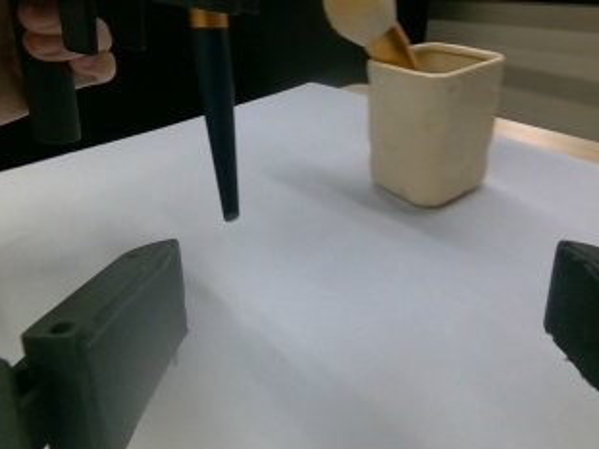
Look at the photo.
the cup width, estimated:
9 centimeters
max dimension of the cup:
14 centimeters
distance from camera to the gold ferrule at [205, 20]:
19 centimeters
